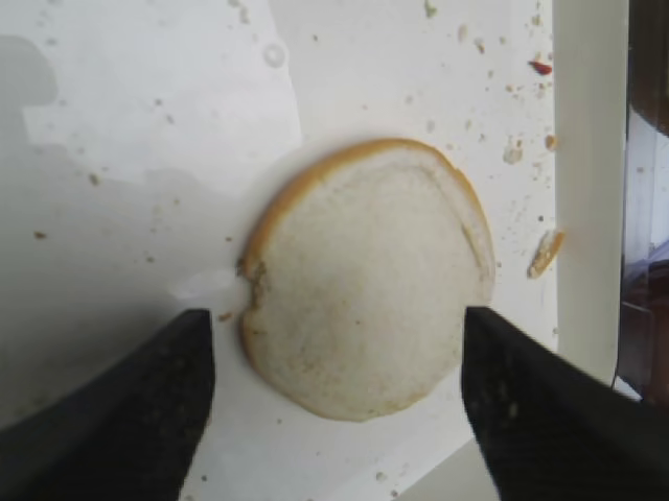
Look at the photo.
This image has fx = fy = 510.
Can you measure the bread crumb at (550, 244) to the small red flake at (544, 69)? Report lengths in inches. Approx. 2.9 in
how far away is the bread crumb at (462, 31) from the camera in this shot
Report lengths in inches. Approx. 6.6 in
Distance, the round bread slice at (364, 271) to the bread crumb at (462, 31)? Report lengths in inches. Approx. 3.3 in
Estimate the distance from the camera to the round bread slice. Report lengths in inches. Approx. 6.1 in
